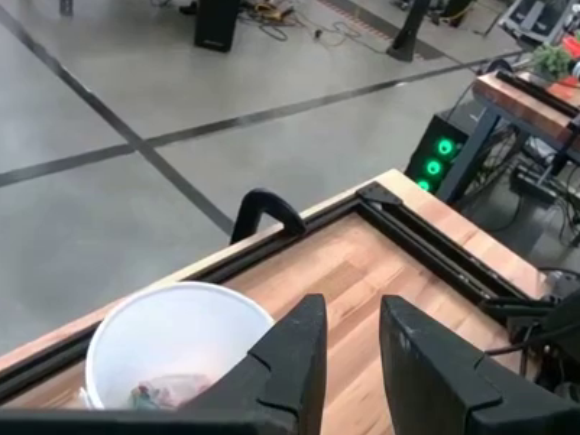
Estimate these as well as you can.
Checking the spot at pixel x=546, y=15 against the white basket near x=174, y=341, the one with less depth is the white basket near x=174, y=341.
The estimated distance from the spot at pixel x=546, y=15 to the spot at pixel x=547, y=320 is 4.55 m.
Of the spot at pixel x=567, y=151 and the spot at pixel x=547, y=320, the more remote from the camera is the spot at pixel x=567, y=151.
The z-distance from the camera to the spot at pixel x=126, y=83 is 2.68 m.
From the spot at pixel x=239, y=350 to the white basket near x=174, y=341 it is 0.06 m.
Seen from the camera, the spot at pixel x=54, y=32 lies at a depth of 2.90 m.
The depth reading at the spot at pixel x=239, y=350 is 0.41 m.
